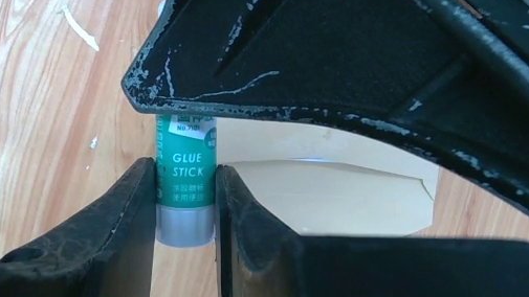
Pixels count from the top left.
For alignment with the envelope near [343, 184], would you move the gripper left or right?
right

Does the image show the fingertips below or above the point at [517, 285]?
above

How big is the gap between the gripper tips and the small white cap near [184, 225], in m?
0.019 metres

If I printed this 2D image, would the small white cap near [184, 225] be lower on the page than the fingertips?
yes

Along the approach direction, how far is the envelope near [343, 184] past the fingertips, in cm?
9.2 centimetres

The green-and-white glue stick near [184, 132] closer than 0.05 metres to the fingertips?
yes

